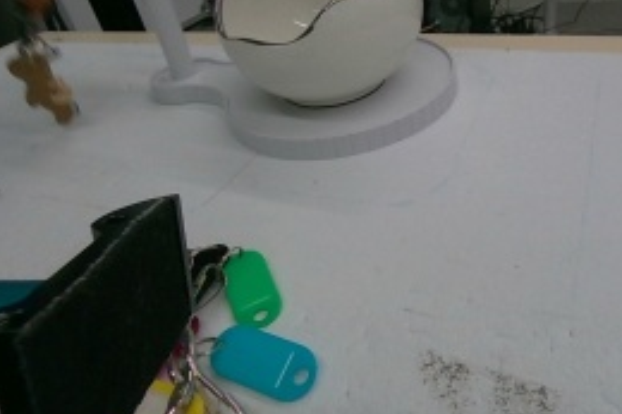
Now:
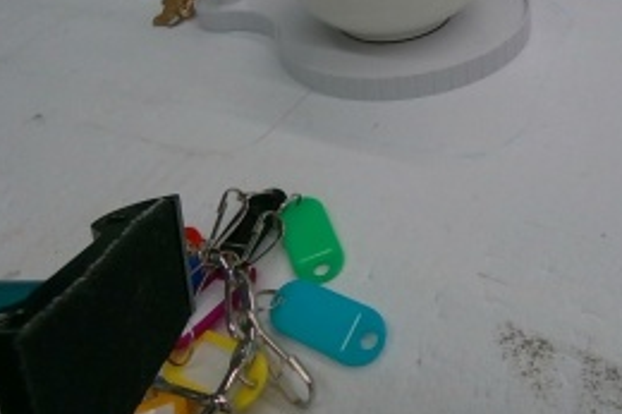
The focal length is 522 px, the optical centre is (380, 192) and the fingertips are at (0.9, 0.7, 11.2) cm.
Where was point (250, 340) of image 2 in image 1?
[188, 381]
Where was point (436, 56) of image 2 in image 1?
[371, 116]
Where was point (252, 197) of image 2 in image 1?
[197, 253]
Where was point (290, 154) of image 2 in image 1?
[236, 212]
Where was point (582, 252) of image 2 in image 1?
[497, 283]
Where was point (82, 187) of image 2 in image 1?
[35, 256]
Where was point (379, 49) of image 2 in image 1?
[319, 113]
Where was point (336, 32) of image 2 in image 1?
[279, 100]
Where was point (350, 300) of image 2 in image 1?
[286, 341]
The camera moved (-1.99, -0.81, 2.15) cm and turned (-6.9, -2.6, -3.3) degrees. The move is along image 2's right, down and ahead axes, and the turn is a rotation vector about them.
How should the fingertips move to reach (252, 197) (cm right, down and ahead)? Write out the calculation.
Same point in image 1: (197, 253)
Lens distortion: small
Corrected for the turn = (197, 253) rotated by (6.9, 2.6, 3.3) degrees = (223, 180)
Parallax in x = 223 − 252 = -29 px
Pixels from centre = 223 − 380 = -157 px
Depth = (focal length × move right − pixels from centre × move ahead) / parallax = (522 × (-1.99) − (-157) × 2.15) / (-29) = (-1038.78 − (-337.55)) / (-29) = -701.23 / (-29) = 24.2 cm
Right of the camera = (x − centre x) × depth / focal length = (252 − 380) × 24.2 / 522 = -5.9 cm
Down from the camera = (y − centre y) × depth / focal length = (197 − 192) × 24.2 / 522 = 0.2 cm
Offset = (right, down, depth) − fingertips = (-5.9, 0.2, 24.2) − (0.9, 0.7, 11.2) = (-6.8, -0.5, 13.0) cm
If I closed now, would that point be between the fingertips? no
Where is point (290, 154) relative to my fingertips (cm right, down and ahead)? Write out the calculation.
Same point in image 1: (236, 212)
Lens distortion: small
Corrected for the turn = (236, 212) rotated by (6.9, 2.6, 3.3) degrees = (262, 142)
Parallax in x = 262 − 290 = -28 px
Pixels from centre = 262 − 380 = -118 px
Depth = (focal length × move right − pixels from centre × move ahead) / parallax = (522 × (-1.99) − (-118) × 2.15) / (-28) = (-1038.78 − (-253.7)) / (-28) = -785.08 / (-28) = 28.0 cm
Right of the camera = (x − centre x) × depth / focal length = (290 − 380) × 28.0 / 522 = -4.8 cm
Down from the camera = (y − centre y) × depth / focal length = (154 − 192) × 28.0 / 522 = -2.0 cm
Offset = (right, down, depth) − fingertips = (-4.8, -2.0, 28.0) − (0.9, 0.7, 11.2) = (-5.7, -2.7, 16.8) cm
If I closed now, would that point be between the fingertips? no
